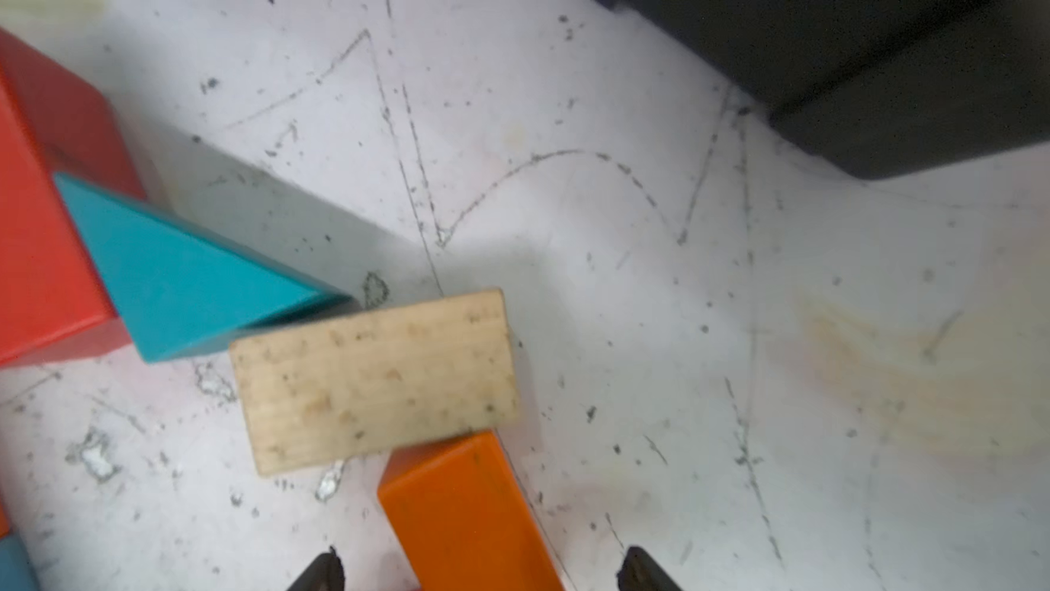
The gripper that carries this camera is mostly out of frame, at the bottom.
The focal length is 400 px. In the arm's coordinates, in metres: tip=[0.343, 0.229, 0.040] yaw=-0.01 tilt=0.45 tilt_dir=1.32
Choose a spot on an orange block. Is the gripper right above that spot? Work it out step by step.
Orange block: at (453, 493)
Going straight down, the gripper lands at: (478, 577)
Gap right in the picture: about -0.006 m
Gap up in the picture: about 0.021 m
Picture right, in the arm's axes = (cos(yaw), sin(yaw)) = (cos(-0.01), sin(-0.01)) = (1.000, -0.010)
Picture up, in the arm's axes = (-sin(yaw), cos(yaw)) = (0.010, 1.000)
Move = gap right * picture right + gap up * picture up = -0.006 * (1.000, -0.010) + 0.021 * (0.010, 1.000) = (-0.006, 0.021) m
Target = tip + move = (0.343, 0.229) + (-0.006, 0.021) = (0.337, 0.250) m
Distance to move = sqrt((-0.006)^2 + 0.021^2) = 0.022 m
Lined up (within 0.02 m)? 0.022 >= 0.02, so no
